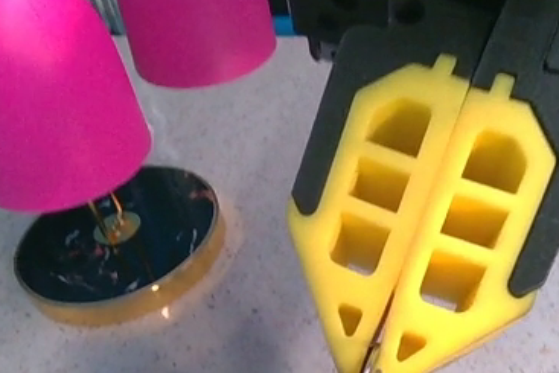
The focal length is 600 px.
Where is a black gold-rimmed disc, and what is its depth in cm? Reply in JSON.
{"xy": [84, 280], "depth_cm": 40.6}
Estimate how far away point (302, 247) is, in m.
0.116
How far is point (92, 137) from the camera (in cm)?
25.1
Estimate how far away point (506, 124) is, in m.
0.108
